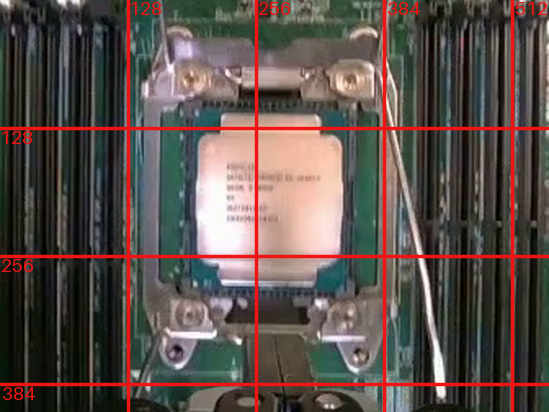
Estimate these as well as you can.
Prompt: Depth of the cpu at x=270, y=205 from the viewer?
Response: 189 millimeters

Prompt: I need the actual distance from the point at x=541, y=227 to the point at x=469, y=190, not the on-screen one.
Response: 24 millimeters

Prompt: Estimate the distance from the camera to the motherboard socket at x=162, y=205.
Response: 193 millimeters

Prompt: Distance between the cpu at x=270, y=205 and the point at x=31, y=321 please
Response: 82 millimeters

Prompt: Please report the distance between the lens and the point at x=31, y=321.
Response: 194 millimeters

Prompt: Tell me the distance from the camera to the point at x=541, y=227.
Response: 197 millimeters

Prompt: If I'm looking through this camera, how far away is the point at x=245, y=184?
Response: 188 millimeters

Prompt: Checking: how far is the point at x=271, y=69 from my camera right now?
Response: 190 millimeters

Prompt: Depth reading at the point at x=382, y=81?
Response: 191 millimeters

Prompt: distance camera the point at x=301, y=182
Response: 189 millimeters

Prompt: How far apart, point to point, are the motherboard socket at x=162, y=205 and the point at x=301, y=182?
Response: 42 millimeters

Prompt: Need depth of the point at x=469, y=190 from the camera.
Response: 194 millimeters

